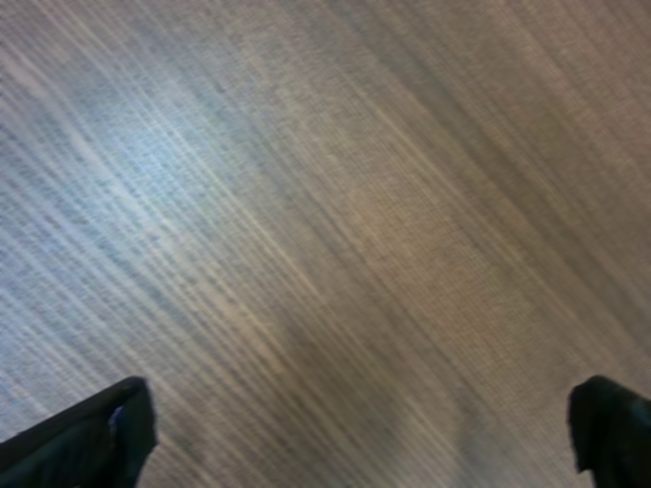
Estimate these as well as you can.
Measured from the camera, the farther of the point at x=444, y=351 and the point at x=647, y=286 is the point at x=647, y=286.
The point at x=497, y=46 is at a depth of 20.2 centimetres.
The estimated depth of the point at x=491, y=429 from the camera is 17.5 centimetres.
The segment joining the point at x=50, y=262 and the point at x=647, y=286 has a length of 25.3 centimetres.
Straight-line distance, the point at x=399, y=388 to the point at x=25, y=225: 14.0 centimetres.
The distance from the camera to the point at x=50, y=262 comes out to 15.1 centimetres.
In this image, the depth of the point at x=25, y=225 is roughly 15.1 centimetres.
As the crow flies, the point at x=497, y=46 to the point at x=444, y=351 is 14.5 centimetres.
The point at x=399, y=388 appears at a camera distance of 16.9 centimetres.
